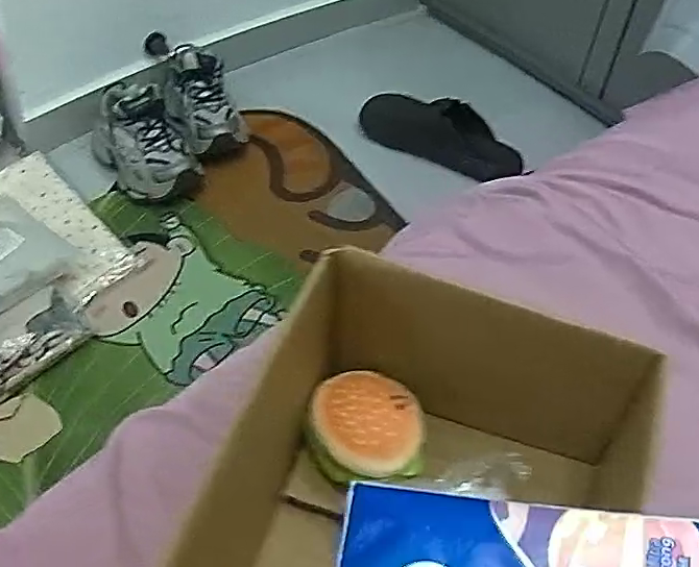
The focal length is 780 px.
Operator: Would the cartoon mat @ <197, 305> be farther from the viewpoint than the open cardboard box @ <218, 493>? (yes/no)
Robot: yes
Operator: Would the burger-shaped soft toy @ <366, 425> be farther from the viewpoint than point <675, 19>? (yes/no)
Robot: no
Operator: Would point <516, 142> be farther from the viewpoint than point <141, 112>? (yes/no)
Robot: yes
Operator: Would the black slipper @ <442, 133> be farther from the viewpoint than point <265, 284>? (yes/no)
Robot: yes
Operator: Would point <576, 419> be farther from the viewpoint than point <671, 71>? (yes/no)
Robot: no
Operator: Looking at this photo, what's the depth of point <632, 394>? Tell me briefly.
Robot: The z-distance from the camera to point <632, 394> is 31.6cm.
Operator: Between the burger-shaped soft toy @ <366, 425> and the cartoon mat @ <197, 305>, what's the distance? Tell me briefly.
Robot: The burger-shaped soft toy @ <366, 425> and the cartoon mat @ <197, 305> are 71.8cm apart.
